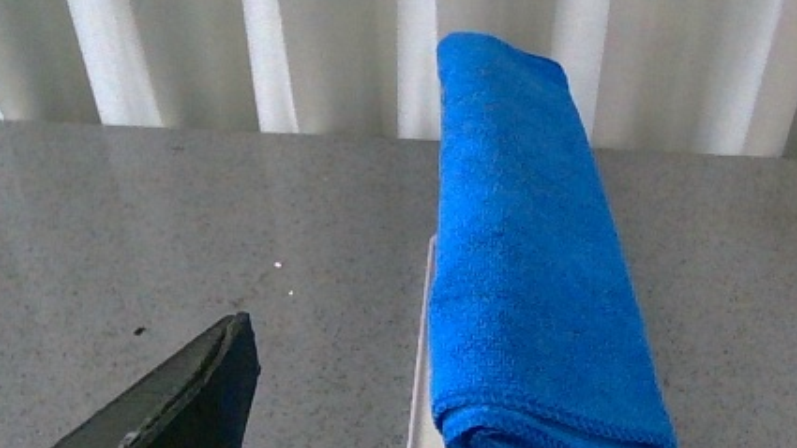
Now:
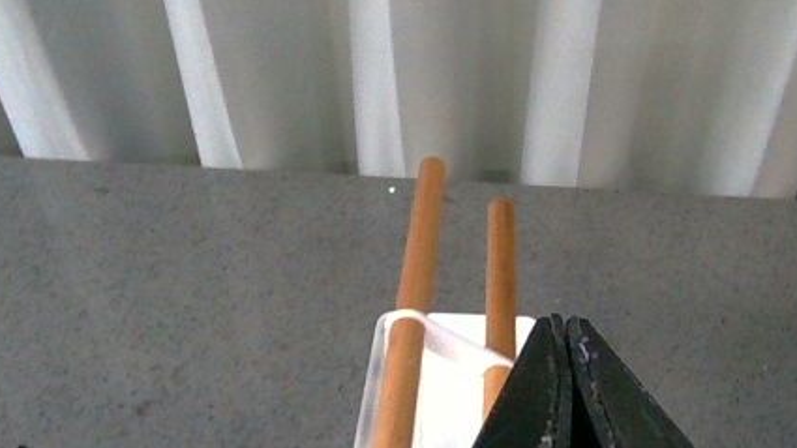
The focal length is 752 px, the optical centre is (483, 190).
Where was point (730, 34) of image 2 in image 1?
[721, 8]
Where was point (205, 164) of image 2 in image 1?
[264, 128]
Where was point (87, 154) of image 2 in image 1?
[161, 121]
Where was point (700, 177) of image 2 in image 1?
[698, 137]
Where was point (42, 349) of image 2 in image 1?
[146, 262]
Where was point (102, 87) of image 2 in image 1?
[177, 60]
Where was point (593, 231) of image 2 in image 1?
[607, 179]
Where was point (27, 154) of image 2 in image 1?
[106, 122]
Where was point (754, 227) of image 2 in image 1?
[746, 177]
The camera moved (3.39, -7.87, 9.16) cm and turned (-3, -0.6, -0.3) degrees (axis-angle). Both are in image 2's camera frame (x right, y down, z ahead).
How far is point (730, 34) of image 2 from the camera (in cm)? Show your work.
In image 1: (721, 8)
Lens distortion: small
Corrected for the turn = (721, 8) rotated by (3, 0.6, 0.3) degrees = (734, -34)
Parallax in y = -34 - 34 = -68 px
Pixels from centre = -34 - 190 = -224 px
Depth = (focal length * move down - pixels from centre * move ahead) / parallax = (752 * (-7.87) - (-224) * 9.16) / (-68) = (-5918.24 - (-2051.84)) / (-68) = -3866.4 / (-68) = 56.9 cm
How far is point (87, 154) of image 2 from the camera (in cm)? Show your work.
In image 1: (161, 121)
Lens distortion: small
Corrected for the turn = (161, 121) rotated by (3, 0.6, 0.3) degrees = (169, 80)
Parallax in x = 169 - 87 = 82 px
Pixels from centre = 169 - 483 = -314 px
Depth = (focal length * move right - pixels from centre * move ahead) / parallax = (752 * 3.39 - (-314) * 9.16) / 82 = (2549.28 - (-2876.24)) / 82 = 5425.52 / 82 = 66.2 cm
